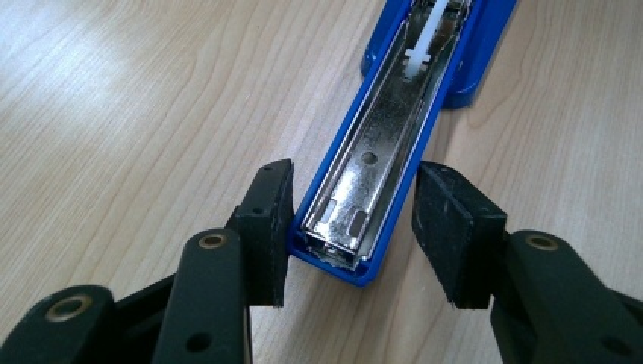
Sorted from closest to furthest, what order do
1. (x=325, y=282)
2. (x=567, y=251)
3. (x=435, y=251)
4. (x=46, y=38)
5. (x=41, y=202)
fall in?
1. (x=567, y=251)
2. (x=435, y=251)
3. (x=325, y=282)
4. (x=41, y=202)
5. (x=46, y=38)

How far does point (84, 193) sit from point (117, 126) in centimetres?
3.2

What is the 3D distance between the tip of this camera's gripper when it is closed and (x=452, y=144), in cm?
5.0

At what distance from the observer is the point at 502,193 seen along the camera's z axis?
0.401ft

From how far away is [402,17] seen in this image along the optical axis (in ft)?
0.36

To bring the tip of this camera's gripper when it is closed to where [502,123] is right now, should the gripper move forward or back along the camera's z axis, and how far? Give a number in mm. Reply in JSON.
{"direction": "forward", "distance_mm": 19}

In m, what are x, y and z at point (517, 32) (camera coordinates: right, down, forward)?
(0.088, -0.066, 0.145)

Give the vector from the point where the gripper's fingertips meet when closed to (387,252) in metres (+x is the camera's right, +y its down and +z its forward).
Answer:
(0.014, 0.019, 0.006)

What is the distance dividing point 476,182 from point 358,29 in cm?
8.8

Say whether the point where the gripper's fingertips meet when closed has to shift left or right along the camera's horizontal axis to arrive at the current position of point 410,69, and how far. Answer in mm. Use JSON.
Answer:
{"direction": "right", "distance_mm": 19}

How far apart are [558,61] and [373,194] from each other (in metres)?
0.11

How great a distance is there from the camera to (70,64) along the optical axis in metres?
0.16

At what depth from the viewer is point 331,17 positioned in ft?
0.52

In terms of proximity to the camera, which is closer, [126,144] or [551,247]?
[551,247]

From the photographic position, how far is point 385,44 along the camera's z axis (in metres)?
0.11

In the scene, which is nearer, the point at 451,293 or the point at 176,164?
the point at 451,293

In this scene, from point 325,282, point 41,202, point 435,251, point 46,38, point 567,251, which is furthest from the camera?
point 46,38

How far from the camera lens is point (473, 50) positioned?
131 mm

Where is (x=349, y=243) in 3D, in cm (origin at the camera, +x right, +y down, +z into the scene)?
(0.8, 1.7, 9.1)

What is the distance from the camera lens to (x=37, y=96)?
0.16 metres

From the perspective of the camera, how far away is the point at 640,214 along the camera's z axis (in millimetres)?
116

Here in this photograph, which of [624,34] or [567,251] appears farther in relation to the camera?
[624,34]

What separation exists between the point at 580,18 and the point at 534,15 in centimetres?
1.9

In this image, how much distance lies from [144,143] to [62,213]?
0.142 feet

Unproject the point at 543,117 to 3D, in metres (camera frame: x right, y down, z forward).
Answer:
(0.090, -0.026, 0.131)

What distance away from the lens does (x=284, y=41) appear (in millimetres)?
155

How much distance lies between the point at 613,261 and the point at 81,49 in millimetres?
246
